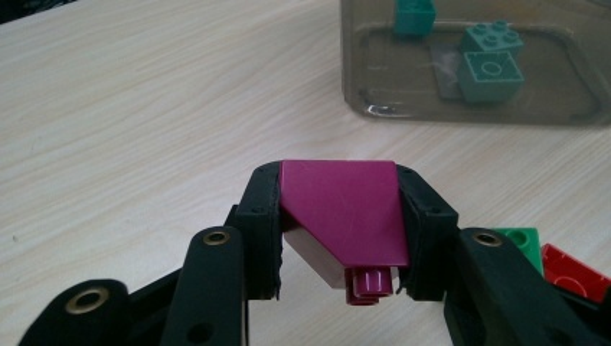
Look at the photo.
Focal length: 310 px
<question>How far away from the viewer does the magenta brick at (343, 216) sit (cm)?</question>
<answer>8.7 centimeters</answer>
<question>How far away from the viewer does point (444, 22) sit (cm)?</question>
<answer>28.9 centimeters</answer>
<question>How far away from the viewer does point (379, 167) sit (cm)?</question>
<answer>9.6 centimeters</answer>
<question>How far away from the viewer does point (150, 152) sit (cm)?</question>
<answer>22.8 centimeters</answer>
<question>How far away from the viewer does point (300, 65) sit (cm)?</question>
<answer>27.3 centimeters</answer>
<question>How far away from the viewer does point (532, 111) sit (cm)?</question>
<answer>22.4 centimeters</answer>
